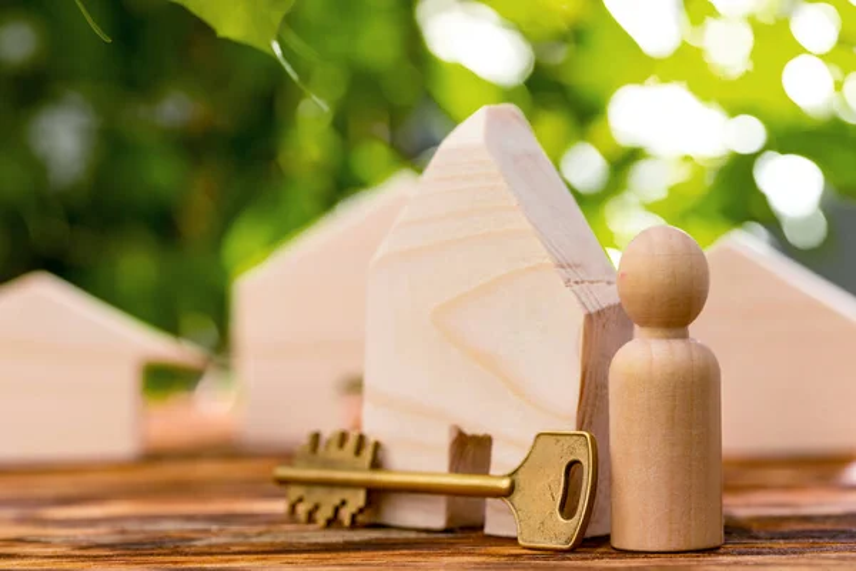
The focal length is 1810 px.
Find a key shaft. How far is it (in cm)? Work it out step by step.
Position in the image: (400, 480)
Edge pixels: (274, 474), (511, 488)
Size in pixels = √((511 - 274)² + (488 - 474)²) = 237 px
True size ≈ 5.0 cm
Distance from the camera = focal length × true size / size in pixels = 1810 × 5.0 / 237 = 38.2 cm
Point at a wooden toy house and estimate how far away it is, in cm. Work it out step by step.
Position in the image: (488, 320)
Edge pixels: (467, 521), (510, 106)
Size in pixels = √((510 - 467)² + (521 - 106)²) = 417 px
True size ≈ 8.9 cm
Distance from the camera = focal length × true size / size in pixels = 1810 × 8.9 / 417 = 38.6 cm
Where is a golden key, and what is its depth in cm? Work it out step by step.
Position in the image: (522, 488)
Edge pixels: (274, 477), (594, 491)
Size in pixels = √((594 - 274)² + (491 - 477)²) = 320 px
True size ≈ 6.5 cm
Distance from the camera = focal length × true size / size in pixels = 1810 × 6.5 / 320 = 36.8 cm
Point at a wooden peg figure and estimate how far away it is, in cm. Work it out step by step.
Position in the image: (664, 403)
Edge pixels: (661, 226), (666, 548)
Size in pixels = √((666 - 661)² + (548 - 226)²) = 322 px
True size ≈ 6.3 cm
Distance from the camera = focal length × true size / size in pixels = 1810 × 6.3 / 322 = 35.4 cm
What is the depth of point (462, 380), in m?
0.38
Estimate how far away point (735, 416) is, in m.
0.57
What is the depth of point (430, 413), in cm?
38.9
